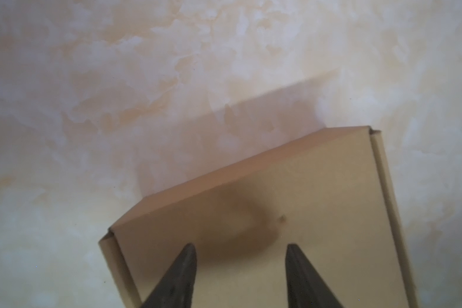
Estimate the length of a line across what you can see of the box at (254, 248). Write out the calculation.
True size: about 16.0 cm
Opposite edges: (114, 280), (398, 217)
Size in pixels = sqrt((398 - 114)^2 + (280 - 217)^2) = 291 px
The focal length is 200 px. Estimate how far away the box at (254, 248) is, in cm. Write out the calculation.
Distance = focal length * true size / size in pixels = 200 * 16.0 / 291 = 11.0 cm
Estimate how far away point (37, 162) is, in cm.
13.7
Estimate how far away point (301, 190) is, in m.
0.108
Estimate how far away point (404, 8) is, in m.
0.156
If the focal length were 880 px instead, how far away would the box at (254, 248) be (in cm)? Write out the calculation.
Distance = focal length * true size / size in pixels = 880 * 16.0 / 291 = 48.4 cm
